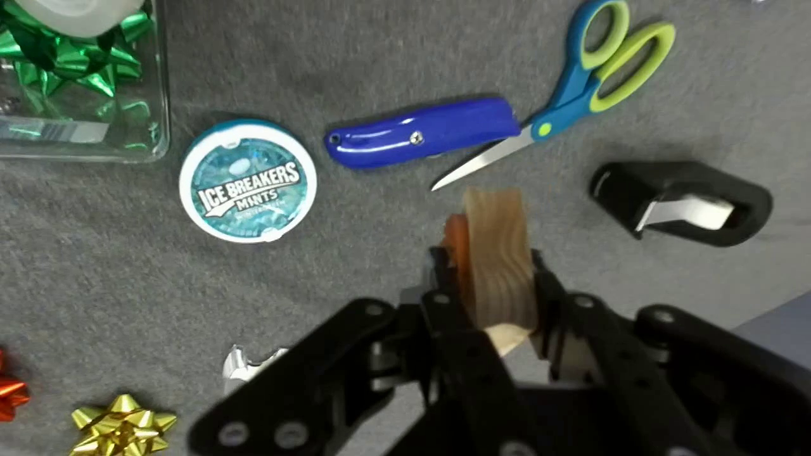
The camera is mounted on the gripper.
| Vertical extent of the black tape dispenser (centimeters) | 7 |
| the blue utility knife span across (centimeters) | 3 |
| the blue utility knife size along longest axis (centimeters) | 13 |
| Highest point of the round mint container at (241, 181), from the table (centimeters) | 2 |
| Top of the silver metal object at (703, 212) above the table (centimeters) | 7 |
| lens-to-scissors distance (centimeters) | 34 |
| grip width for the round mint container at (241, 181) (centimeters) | 8 |
